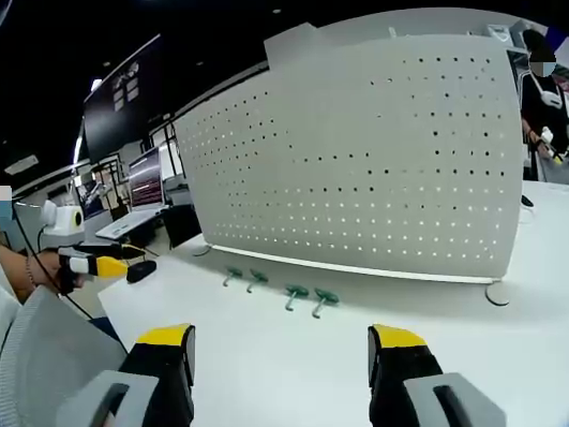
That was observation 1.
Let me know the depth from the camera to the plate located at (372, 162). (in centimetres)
30.8cm
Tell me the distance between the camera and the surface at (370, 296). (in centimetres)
31.8cm
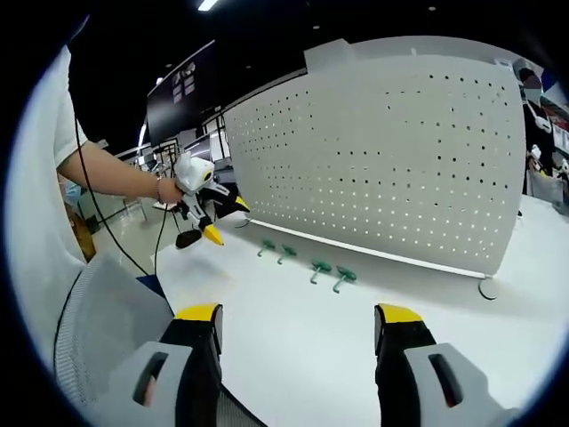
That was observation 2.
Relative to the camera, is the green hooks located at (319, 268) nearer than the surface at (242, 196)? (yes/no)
Yes
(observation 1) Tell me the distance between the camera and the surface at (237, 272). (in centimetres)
46.2cm
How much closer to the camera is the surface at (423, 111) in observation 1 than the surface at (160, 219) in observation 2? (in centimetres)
309.4cm
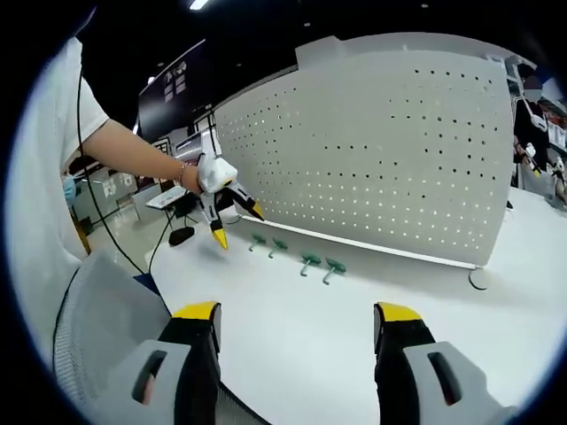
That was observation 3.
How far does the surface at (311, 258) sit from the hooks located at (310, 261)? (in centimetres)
0.7cm
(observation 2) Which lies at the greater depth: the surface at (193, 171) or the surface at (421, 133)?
The surface at (193, 171)
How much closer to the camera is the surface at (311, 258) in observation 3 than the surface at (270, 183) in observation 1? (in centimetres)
6.7cm
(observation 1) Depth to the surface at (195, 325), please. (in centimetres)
32.0cm
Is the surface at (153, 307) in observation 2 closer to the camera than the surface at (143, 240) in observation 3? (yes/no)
Yes
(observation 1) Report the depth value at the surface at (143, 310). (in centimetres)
36.7cm
